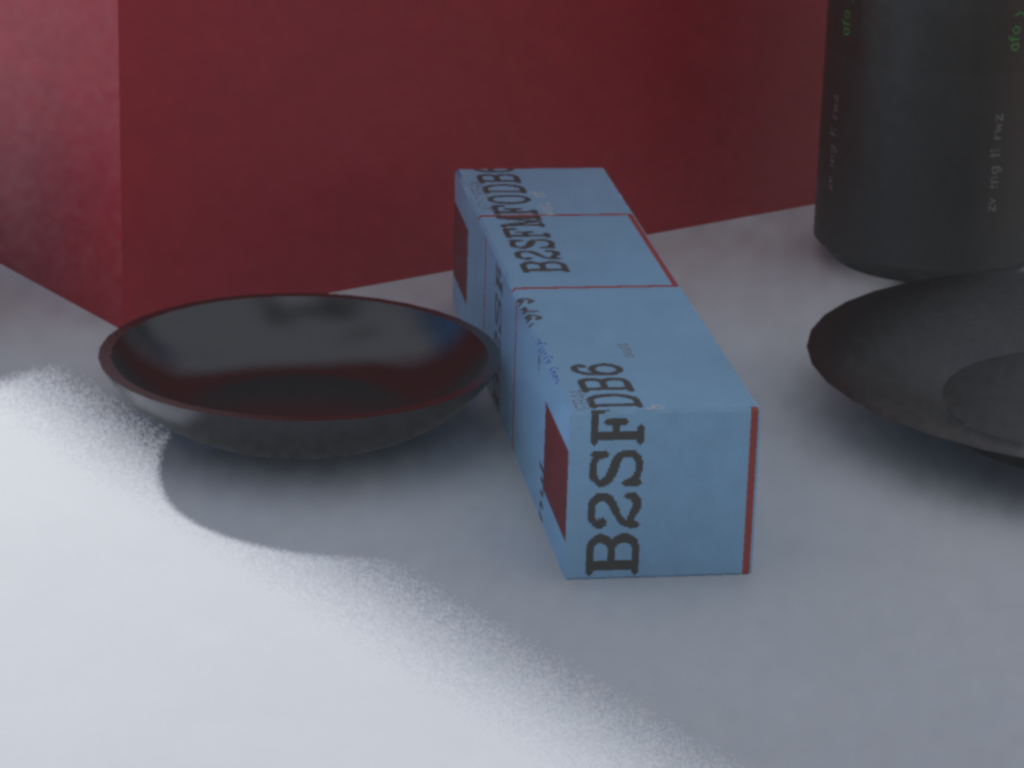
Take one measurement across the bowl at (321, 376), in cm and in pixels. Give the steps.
Real span ~ 9.1 cm
Edges: (107, 376), (492, 376)
Span in the image = 492 - 107 = 385 px
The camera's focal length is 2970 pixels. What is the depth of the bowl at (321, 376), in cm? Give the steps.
Distance from the camera = focal length * real span / span in the image = 2970 * 9.1 / 385 = 70.2 cm
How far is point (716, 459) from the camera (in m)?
0.637
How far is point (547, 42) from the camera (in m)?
0.854
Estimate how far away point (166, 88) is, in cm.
78.3
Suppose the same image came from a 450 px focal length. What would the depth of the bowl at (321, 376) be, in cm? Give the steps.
Distance from the camera = focal length * real span / span in the image = 450 * 9.1 / 385 = 10.6 cm
